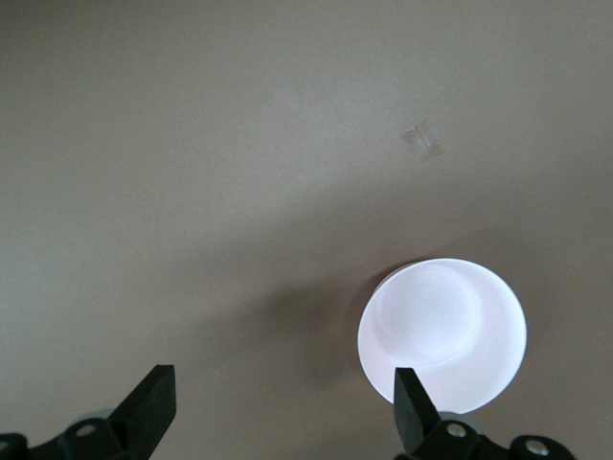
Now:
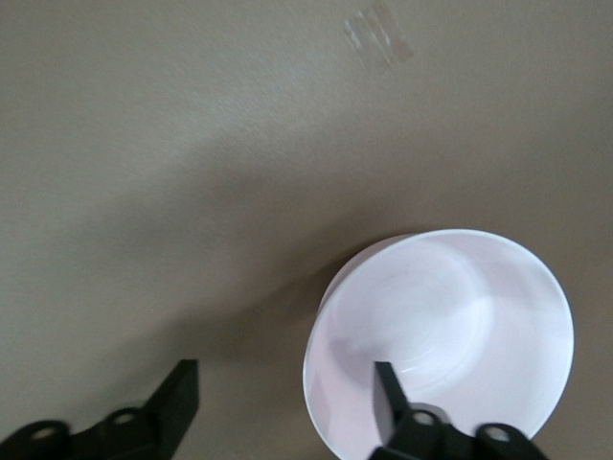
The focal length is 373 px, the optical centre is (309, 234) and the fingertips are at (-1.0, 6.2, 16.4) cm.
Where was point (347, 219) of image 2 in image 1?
[392, 247]
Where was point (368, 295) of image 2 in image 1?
[400, 297]
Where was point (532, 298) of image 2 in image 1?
[505, 311]
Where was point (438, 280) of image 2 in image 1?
[447, 291]
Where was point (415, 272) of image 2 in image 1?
[432, 284]
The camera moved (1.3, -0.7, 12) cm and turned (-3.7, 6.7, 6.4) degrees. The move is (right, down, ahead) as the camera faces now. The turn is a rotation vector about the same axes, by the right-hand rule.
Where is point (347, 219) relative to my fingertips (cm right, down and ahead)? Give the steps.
Match in image 1: (392, 247)
Lens distortion: small
With the camera's turn undone = (392, 247) rotated by (3.7, -6.7, -6.4) degrees = (347, 216)
Disparity in y = 216 − 219 = -3 px, too small to triangulate
Estimated depth ≈ 18.3 cm
Right of the camera = (x − centre x) × depth / focal length = (347 − 309) × 18.3 / 373 = 1.9 cm
Down from the camera = (y − centre y) × depth / focal length = (219 − 234) × 18.3 / 373 = -0.7 cm
From the fingertips = (right, down, depth) − fingertips = (1.9, -0.7, 18.3) − (-1.0, 6.2, 16.4) = (2.9, -6.9, 1.9) cm
Between the fingers? no
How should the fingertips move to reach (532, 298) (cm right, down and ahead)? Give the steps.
Match in image 1: (505, 311)
Lens distortion: small
With the camera's turn undone = (505, 311) rotated by (3.7, -6.7, -6.4) degrees = (456, 264)
Disparity in x = 456 − 532 = -76 px
Pixels from centre = 456 − 309 = 147 px
Depth = (focal length × move right − pixels from centre × move ahead) / disparity = (373 × 1.3 − 147 × 12) / (-76) = (484.9 − 1764) / (-76) = -1279.1 / (-76) = 16.8 cm
Right of the camera = (x − centre x) × depth / focal length = (532 − 309) × 16.8 / 373 = 10.0 cm
Down from the camera = (y − centre y) × depth / focal length = (298 − 234) × 16.8 / 373 = 2.9 cm
From the fingertips = (right, down, depth) − fingertips = (10.0, 2.9, 16.8) − (-1.0, 6.2, 16.4) = (11.0, -3.3, 0.4) cm
Between the fingers? no
